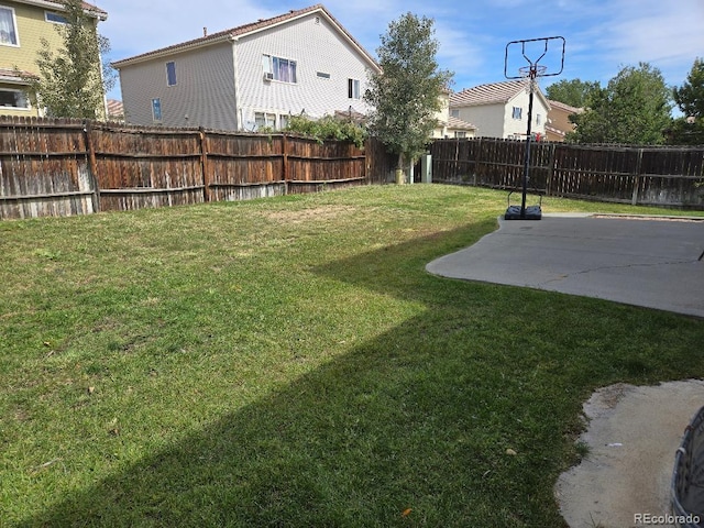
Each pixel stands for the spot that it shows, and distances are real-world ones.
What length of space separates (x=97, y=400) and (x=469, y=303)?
10.3ft

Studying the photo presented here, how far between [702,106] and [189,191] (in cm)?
2992

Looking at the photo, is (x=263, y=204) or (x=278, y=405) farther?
(x=263, y=204)

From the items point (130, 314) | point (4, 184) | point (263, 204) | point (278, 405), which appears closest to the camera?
point (278, 405)

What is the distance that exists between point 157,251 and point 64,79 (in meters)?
11.3

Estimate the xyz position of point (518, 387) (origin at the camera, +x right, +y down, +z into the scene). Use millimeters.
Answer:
(1034, 768, 2879)

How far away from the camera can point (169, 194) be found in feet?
36.1

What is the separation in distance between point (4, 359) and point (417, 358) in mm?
3002

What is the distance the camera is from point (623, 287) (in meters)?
4.71

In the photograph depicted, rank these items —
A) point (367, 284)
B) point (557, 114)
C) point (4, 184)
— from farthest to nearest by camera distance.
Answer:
point (557, 114)
point (4, 184)
point (367, 284)

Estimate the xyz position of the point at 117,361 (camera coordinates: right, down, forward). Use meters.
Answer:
(-1.72, 0.71, 3.39)

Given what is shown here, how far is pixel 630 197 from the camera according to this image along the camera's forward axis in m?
14.0

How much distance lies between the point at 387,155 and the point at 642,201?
28.9 ft

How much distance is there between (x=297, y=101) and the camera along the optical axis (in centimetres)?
2422

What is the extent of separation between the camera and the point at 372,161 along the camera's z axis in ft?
57.2

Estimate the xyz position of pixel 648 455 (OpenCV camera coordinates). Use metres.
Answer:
(1.42, 0.92, 2.22)

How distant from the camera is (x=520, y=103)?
127 feet

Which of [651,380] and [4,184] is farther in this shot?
[4,184]

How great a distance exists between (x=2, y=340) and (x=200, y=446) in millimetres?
2390

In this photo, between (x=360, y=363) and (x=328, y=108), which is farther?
(x=328, y=108)

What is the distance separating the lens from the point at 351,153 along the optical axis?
1630 cm

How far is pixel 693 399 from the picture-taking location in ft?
8.84

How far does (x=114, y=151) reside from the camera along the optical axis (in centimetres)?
986
